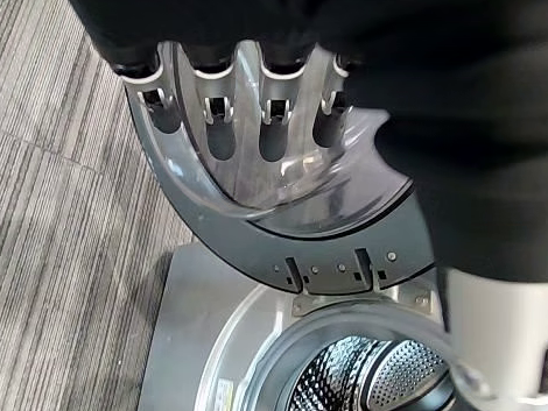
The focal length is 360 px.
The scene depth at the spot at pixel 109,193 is 61.7 cm.
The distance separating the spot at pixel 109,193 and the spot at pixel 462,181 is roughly 63.7 cm.
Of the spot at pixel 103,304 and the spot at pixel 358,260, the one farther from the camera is the spot at pixel 103,304.
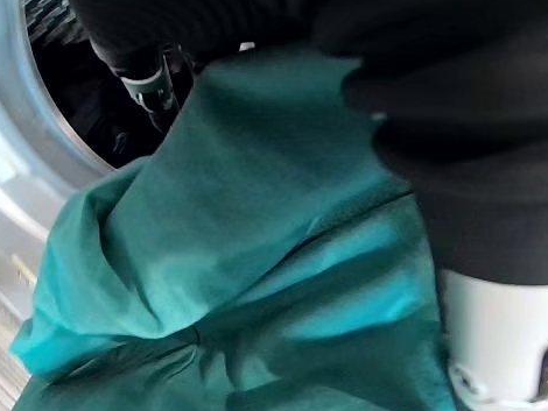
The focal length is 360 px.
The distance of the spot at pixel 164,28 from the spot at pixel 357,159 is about 5.5 cm.
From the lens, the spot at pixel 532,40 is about 5.4 cm away.
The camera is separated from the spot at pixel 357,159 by 10.0 cm.
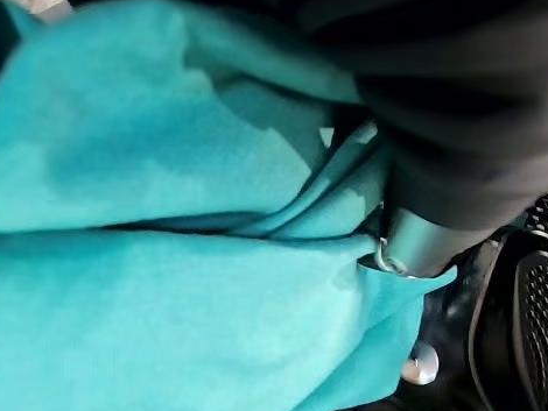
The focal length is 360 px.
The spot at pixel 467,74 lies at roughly 5.7 cm from the camera.
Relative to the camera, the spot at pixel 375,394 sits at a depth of 12.2 cm.
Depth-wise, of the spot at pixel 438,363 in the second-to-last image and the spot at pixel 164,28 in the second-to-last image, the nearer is the spot at pixel 164,28 in the second-to-last image.
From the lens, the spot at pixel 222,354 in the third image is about 7.8 cm away.
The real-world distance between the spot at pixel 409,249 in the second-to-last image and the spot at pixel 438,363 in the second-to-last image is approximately 3.2 cm.
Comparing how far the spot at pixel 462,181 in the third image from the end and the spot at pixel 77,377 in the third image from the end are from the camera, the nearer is the spot at pixel 462,181 in the third image from the end.
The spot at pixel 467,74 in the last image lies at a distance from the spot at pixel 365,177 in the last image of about 2.9 cm.
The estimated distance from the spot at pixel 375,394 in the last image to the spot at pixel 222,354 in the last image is 7.2 cm.
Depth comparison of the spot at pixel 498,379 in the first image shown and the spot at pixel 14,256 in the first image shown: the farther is the spot at pixel 14,256 in the first image shown.
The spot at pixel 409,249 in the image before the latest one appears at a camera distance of 10.4 cm.
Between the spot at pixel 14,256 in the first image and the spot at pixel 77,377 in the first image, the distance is 20.3 cm.
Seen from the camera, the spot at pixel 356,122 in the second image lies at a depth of 10.0 cm.
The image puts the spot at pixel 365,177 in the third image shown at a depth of 8.1 cm.
